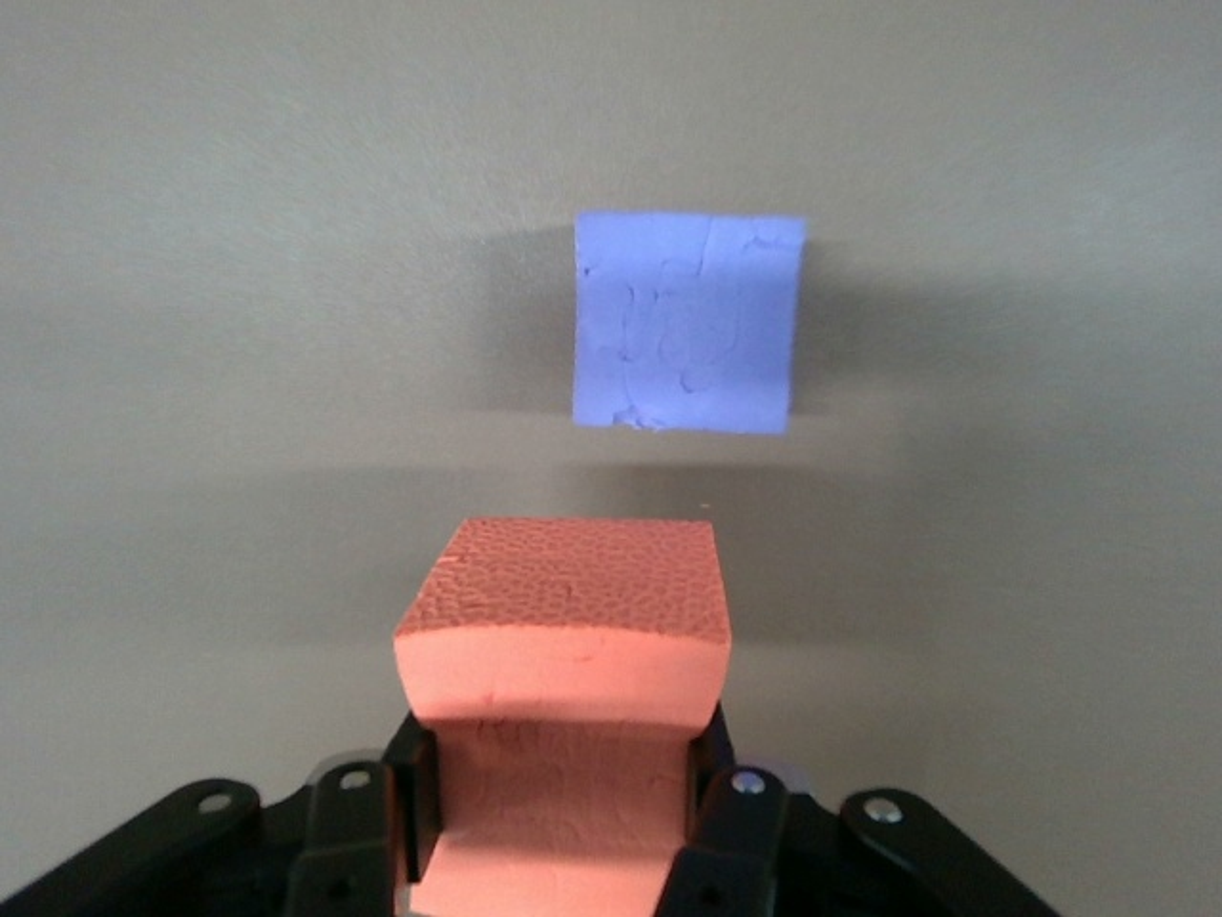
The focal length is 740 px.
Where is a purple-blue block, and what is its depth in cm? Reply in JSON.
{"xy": [684, 295], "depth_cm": 20.1}
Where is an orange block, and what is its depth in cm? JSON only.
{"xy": [562, 644], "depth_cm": 13.3}
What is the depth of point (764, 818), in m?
0.11
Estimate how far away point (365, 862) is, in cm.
8.9
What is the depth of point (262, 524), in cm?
27.8
